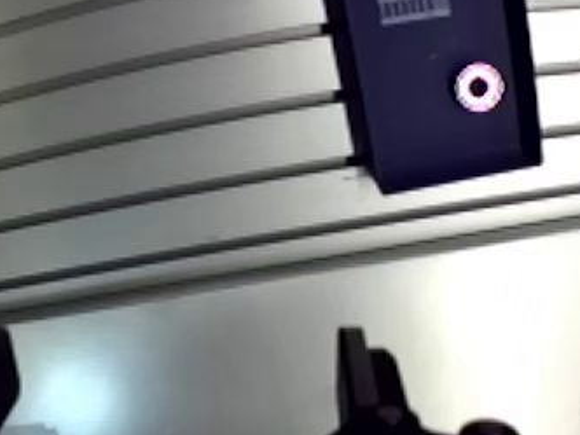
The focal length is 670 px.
Operator: Estimate the camera's range to point (207, 406).
[a] 554 millimetres
[b] 1027 millimetres
Robot: [a]
Operator: Estimate the distance between the camera and point (535, 187).
[a] 289 millimetres
[b] 510 millimetres
Robot: [b]
Operator: Estimate, in the real 3D scene, the distance from point (191, 339) to point (359, 233).
[a] 159 millimetres
[b] 74 millimetres
Robot: [a]
Operator: Where along the depth axis is point (191, 339), counting from the camera?
[a] 909 millimetres
[b] 531 millimetres
Robot: [b]
Operator: what is distance between point (222, 103) and point (207, 406)
[a] 256 millimetres
[b] 491 millimetres
Robot: [a]
Operator: How far from the camera would you say point (359, 233) is?
[a] 119 millimetres
[b] 517 millimetres
[c] 1078 millimetres
[d] 248 millimetres
Robot: [b]
